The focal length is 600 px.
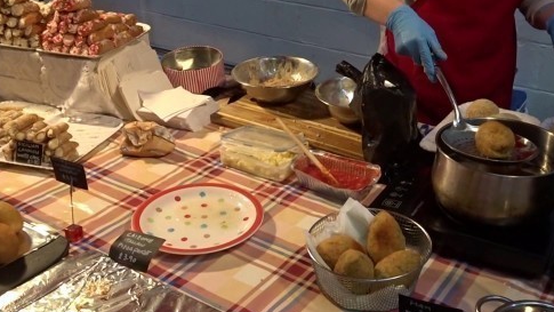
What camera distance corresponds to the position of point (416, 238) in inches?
47.1

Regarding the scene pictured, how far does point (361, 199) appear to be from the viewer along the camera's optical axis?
4.84ft

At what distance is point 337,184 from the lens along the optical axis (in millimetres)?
1502

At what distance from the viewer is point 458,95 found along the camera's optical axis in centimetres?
205

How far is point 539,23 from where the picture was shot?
1976 millimetres

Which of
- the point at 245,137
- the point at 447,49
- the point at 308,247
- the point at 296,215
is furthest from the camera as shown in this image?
the point at 447,49

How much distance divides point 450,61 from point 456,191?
3.13ft

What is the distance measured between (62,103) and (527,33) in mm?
2067

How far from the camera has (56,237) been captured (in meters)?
1.27

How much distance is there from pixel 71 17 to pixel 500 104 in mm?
1458

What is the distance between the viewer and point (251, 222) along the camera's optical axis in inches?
54.3

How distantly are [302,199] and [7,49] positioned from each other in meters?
1.13

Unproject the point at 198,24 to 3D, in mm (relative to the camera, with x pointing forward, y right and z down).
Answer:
(4030, -522, -873)

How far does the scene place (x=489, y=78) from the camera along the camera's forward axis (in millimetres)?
2030

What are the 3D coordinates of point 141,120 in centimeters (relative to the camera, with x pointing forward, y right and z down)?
(192, -43, -11)

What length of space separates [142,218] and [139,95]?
0.66 metres

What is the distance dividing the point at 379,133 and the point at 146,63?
0.89 meters

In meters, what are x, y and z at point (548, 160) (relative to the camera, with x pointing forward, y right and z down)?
(1.24, 0.57, 0.01)

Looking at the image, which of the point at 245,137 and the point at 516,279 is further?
the point at 245,137

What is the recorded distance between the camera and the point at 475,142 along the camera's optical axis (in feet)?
4.04

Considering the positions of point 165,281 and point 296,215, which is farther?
point 296,215

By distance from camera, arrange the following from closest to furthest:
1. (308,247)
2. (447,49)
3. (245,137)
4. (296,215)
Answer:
(308,247) < (296,215) < (245,137) < (447,49)

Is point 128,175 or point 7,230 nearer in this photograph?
point 7,230
